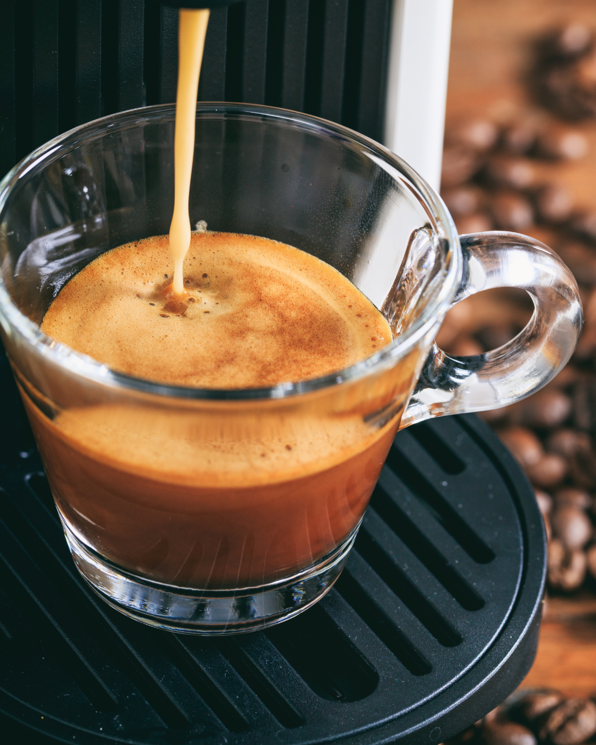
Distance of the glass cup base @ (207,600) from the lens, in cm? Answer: approximately 17.0 cm
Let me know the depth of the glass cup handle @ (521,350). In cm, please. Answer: approximately 17.5 cm
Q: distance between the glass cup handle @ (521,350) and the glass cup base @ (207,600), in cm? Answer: approximately 5.3 cm
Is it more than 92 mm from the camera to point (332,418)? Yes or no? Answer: yes
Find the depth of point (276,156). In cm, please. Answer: approximately 18.0 cm
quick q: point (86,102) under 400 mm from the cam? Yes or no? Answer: yes
